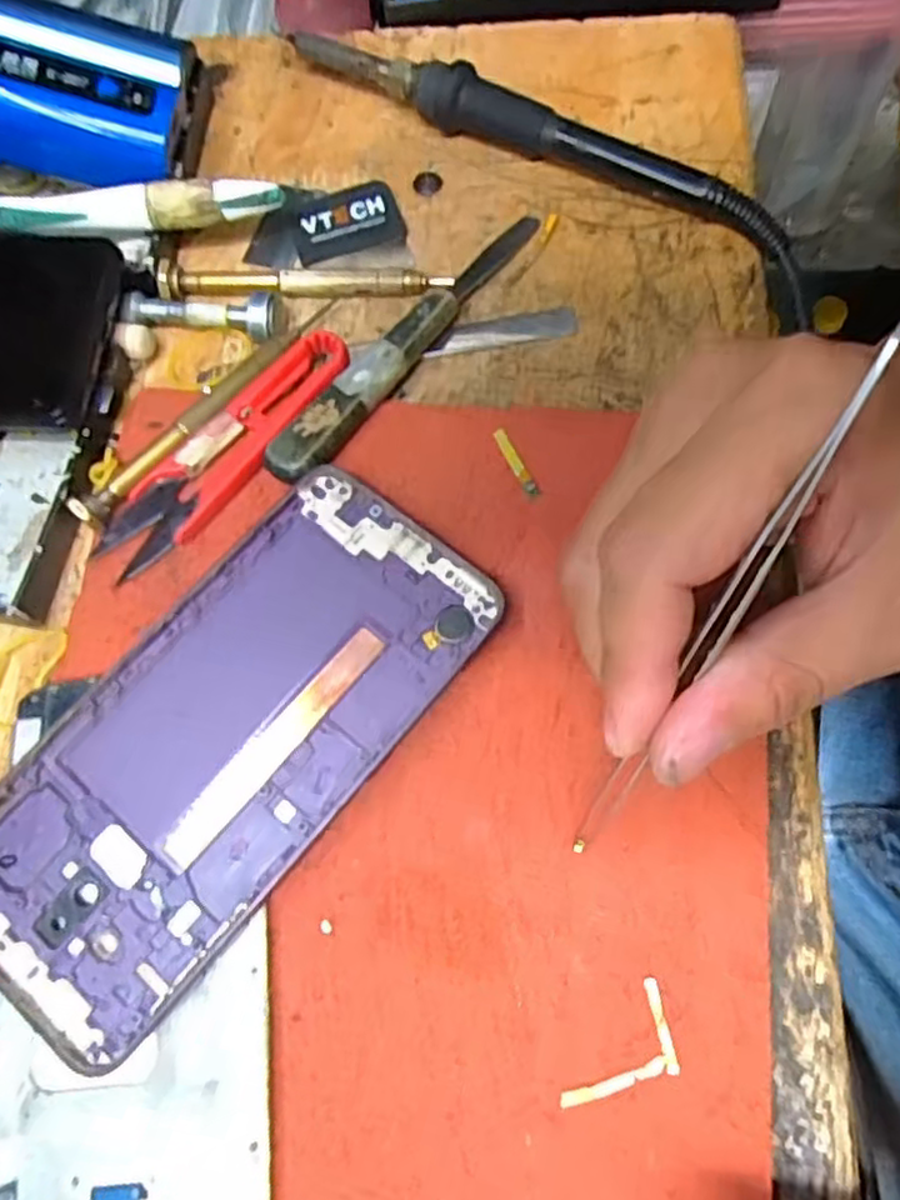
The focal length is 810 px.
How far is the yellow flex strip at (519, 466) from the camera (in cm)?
25.0
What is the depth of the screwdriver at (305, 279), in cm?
28.1
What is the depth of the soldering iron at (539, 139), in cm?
29.0
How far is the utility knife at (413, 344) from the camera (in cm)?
26.6
